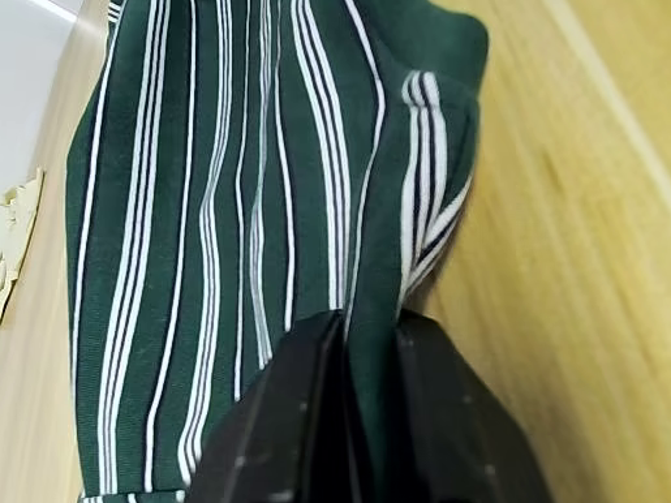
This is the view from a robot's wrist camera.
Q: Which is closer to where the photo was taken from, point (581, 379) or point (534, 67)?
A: Point (581, 379)
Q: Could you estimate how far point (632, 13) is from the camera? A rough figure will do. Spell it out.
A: Eight centimetres
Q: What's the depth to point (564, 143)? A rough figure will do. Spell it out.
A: Nine centimetres
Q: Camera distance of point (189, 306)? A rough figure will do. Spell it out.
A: Fifteen centimetres
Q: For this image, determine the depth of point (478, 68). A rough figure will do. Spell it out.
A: Ten centimetres
